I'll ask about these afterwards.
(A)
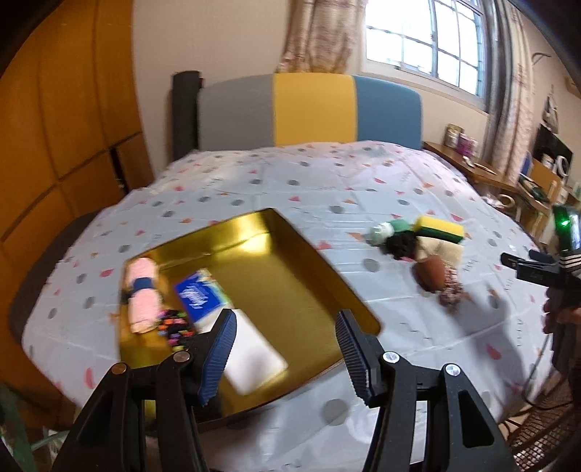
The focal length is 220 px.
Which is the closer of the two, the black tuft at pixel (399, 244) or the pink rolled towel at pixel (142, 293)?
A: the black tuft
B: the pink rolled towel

B

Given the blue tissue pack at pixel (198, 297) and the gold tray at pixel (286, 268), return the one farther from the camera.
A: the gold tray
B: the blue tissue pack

A

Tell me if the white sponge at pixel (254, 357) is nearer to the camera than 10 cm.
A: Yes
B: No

B

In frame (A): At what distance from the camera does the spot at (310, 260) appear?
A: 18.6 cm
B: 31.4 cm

B

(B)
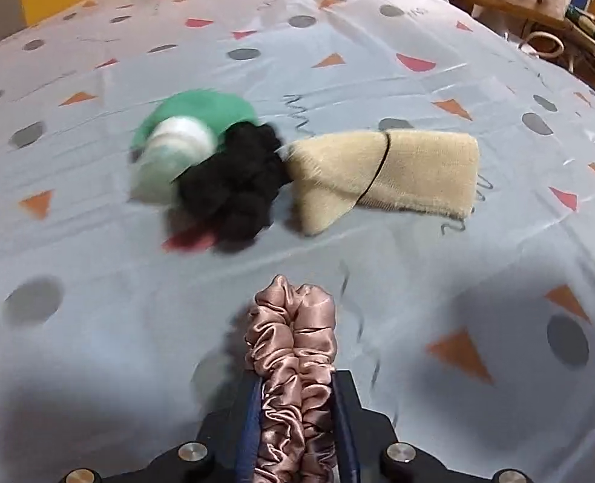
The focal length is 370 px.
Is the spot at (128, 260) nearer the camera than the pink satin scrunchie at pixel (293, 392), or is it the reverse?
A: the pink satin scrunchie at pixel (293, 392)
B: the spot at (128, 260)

A

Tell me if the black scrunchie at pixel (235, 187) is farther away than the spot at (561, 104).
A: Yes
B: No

B

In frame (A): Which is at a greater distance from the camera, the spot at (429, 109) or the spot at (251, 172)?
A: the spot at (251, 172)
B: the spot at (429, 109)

B

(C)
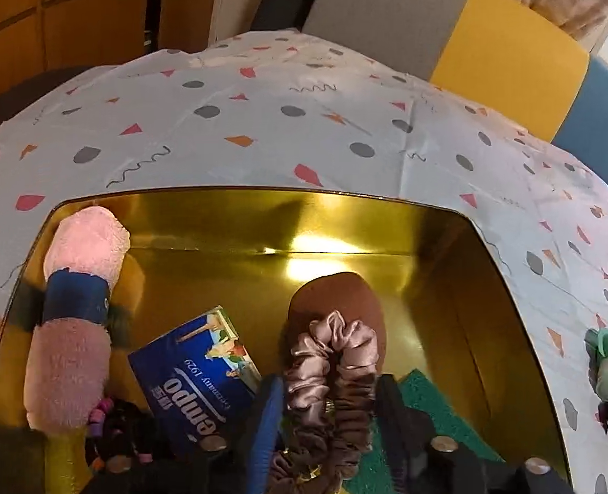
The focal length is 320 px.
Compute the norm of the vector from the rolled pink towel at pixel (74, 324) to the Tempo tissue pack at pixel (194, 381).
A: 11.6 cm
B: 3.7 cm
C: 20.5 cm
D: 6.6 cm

D

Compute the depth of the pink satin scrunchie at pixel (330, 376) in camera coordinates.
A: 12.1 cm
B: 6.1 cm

A

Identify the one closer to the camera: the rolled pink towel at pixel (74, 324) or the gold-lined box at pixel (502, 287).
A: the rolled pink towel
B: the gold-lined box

A

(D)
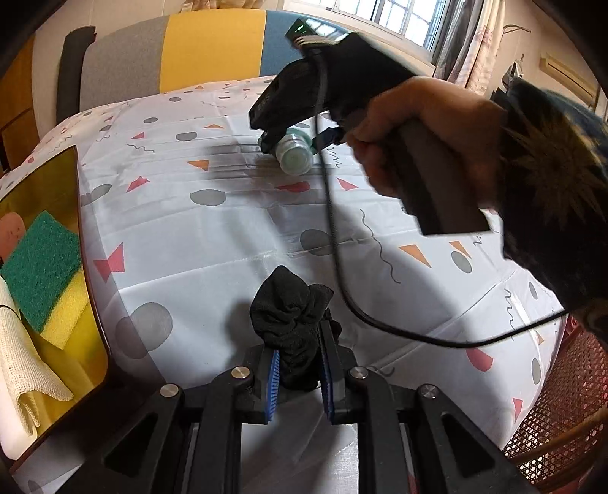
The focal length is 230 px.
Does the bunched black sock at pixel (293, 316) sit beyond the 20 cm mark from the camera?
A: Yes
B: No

B

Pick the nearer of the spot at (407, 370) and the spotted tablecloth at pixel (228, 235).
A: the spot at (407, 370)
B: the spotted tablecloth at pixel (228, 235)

A

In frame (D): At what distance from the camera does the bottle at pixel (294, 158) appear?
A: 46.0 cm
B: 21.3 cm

B

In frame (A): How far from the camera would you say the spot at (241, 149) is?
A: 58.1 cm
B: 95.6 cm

B

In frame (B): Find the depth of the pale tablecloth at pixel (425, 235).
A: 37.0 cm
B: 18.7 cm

B

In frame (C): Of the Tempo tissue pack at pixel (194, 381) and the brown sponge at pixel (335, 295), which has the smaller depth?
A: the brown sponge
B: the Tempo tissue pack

B

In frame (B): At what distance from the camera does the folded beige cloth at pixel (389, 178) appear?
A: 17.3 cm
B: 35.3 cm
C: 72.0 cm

A

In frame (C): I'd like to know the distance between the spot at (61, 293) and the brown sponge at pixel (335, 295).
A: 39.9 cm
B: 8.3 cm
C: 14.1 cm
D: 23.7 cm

C

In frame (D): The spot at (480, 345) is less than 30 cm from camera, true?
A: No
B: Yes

B

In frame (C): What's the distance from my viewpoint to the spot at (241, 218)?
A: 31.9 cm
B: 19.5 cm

B

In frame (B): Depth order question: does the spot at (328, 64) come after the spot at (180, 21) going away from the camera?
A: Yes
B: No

B

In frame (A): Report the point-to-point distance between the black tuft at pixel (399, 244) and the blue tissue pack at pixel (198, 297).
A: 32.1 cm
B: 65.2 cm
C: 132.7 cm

A

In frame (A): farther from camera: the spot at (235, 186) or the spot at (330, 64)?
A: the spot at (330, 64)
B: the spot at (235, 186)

A

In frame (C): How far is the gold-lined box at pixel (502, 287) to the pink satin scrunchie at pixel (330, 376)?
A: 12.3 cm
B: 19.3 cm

A

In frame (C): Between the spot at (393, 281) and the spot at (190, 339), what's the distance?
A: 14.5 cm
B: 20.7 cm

A

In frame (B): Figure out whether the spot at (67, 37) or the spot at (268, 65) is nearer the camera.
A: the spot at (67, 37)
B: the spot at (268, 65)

B

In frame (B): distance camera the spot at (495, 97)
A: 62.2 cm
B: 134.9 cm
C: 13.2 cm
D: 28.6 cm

D

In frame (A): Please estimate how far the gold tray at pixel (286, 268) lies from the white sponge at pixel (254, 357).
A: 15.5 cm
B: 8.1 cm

A

